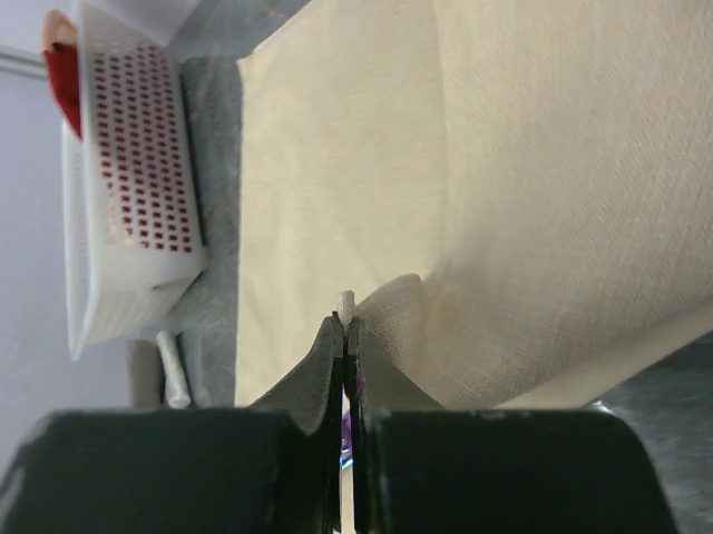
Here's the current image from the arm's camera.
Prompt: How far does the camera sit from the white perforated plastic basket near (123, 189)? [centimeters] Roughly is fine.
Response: 39 centimeters.

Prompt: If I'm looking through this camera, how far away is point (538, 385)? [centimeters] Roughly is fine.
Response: 14 centimeters.

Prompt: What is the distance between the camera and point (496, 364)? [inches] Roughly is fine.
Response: 6 inches.

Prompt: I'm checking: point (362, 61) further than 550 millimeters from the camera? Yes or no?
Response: No.

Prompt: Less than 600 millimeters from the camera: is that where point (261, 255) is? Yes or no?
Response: Yes.

